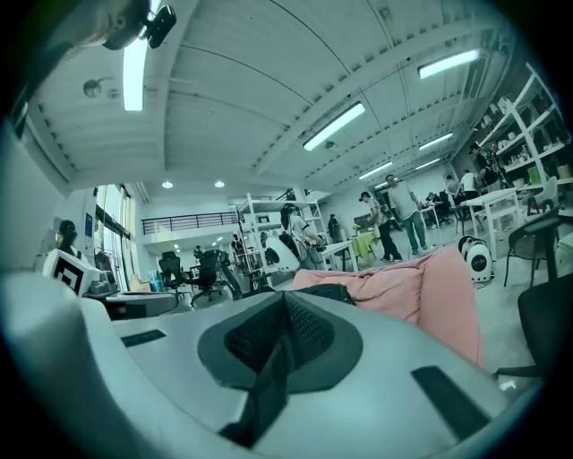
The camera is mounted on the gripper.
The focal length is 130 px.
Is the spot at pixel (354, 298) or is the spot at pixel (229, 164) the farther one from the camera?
the spot at pixel (229, 164)
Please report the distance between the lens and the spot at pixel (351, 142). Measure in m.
2.97 metres
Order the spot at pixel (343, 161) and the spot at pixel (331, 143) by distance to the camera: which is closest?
the spot at pixel (331, 143)
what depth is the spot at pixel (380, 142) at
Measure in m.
3.08 metres
